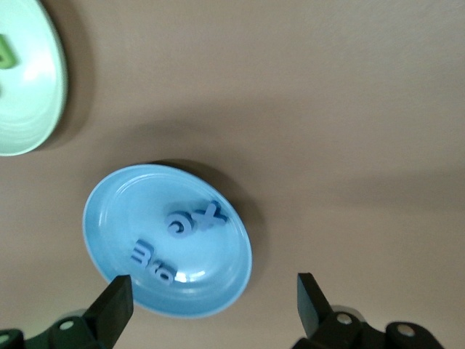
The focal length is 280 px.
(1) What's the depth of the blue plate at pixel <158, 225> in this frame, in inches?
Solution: 12.1
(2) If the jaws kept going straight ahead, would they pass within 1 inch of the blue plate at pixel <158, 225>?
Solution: no
